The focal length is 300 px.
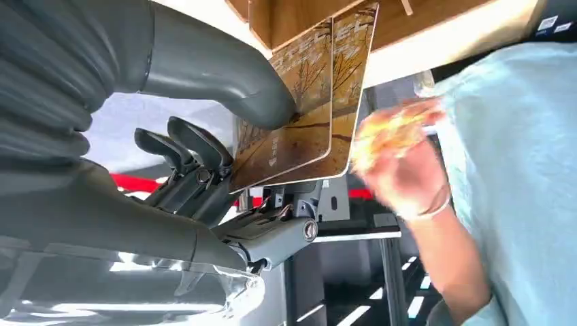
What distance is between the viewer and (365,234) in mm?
961

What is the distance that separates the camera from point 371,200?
117.4 cm

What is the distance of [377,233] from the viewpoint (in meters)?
0.953
